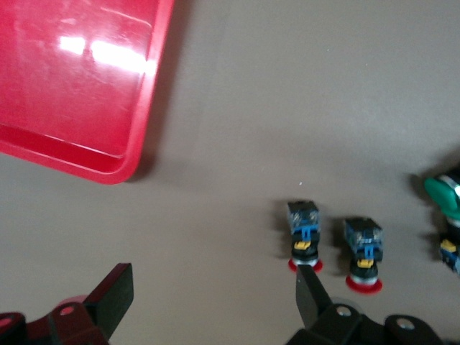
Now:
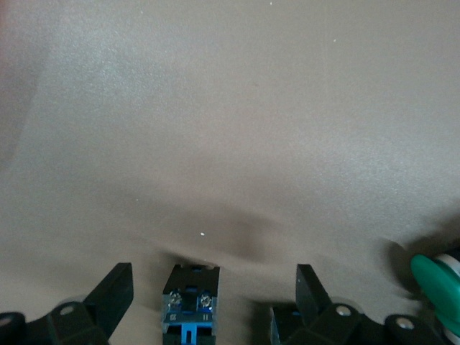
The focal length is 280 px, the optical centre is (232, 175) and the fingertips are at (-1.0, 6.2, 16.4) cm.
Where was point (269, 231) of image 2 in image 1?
[338, 177]
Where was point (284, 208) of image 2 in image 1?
[346, 163]
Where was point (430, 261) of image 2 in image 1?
[433, 180]
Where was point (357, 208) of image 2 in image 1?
[388, 157]
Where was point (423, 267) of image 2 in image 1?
[432, 185]
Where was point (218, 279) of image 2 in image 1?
[315, 205]
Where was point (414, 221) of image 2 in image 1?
[424, 160]
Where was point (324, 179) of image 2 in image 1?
[367, 143]
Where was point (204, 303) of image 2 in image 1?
[311, 216]
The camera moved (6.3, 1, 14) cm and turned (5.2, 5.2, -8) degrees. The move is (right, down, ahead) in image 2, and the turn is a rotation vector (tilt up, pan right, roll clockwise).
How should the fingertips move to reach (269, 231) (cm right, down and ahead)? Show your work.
Same point in image 1: (338, 177)
Lens distortion: small
Without the rotation = (338, 177) rotated by (-5.2, -5.2, 8) degrees = (308, 215)
Parallax in x = 308 - 269 = 39 px
Pixels from centre = 308 - 232 = 76 px
Depth = (focal length * move right - pixels from centre * move ahead) / parallax = (280 * 6.3 - 76 * 14) / 39 = (1764 - 1064) / 39 = 700 / 39 = 17.9 cm
Right of the camera = (x - centre x) * depth / focal length = (269 - 232) * 17.9 / 280 = 2.4 cm
Down from the camera = (y - centre y) * depth / focal length = (231 - 175) * 17.9 / 280 = 3.6 cm
From the fingertips = (right, down, depth) - fingertips = (2.4, 3.6, 17.9) - (-1.0, 6.2, 16.4) = (3.4, -2.6, 1.5) cm
Would the fingertips close on that exact spot? no
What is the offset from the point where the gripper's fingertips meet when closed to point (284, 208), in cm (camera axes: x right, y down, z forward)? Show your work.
Same point in image 1: (346, 163)
Lens distortion: small
Without the rotation = (346, 163) rotated by (-5.2, -5.2, 8) degrees = (316, 202)
Parallax in x = 316 - 284 = 32 px
Pixels from centre = 316 - 232 = 84 px
Depth = (focal length * move right - pixels from centre * move ahead) / parallax = (280 * 6.3 - 84 * 14) / 32 = (1764 - 1176) / 32 = 588 / 32 = 18.4 cm
Right of the camera = (x - centre x) * depth / focal length = (284 - 232) * 18.4 / 280 = 3.4 cm
Down from the camera = (y - centre y) * depth / focal length = (208 - 175) * 18.4 / 280 = 2.2 cm
From the fingertips = (right, down, depth) - fingertips = (3.4, 2.2, 18.4) - (-1.0, 6.2, 16.4) = (4.4, -4.0, 2.0) cm
Would the fingertips close on that exact spot? no
